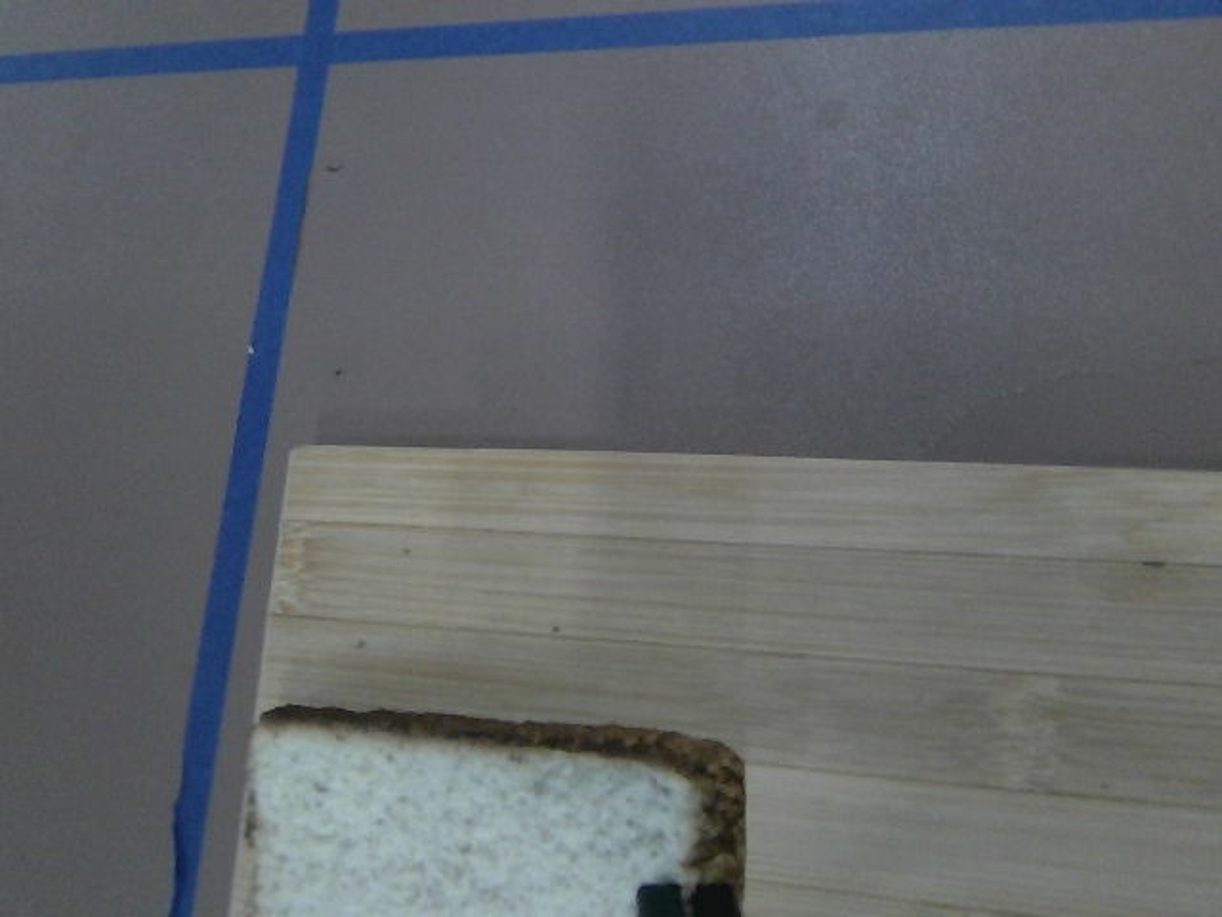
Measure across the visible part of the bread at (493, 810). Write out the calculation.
True span ≈ 9.1 cm
Opposite edges: (247, 810), (745, 810)
Span in the image = 745 - 247 = 498 px
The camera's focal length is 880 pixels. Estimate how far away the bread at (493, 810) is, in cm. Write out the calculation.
Distance = focal length × true span / span in the image = 880 × 9.1 / 498 = 16.1 cm
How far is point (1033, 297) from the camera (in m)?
0.210
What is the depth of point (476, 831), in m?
0.152
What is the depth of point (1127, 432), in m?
0.200
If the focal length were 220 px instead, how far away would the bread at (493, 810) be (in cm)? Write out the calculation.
Distance = focal length × true span / span in the image = 220 × 9.1 / 498 = 4.0 cm
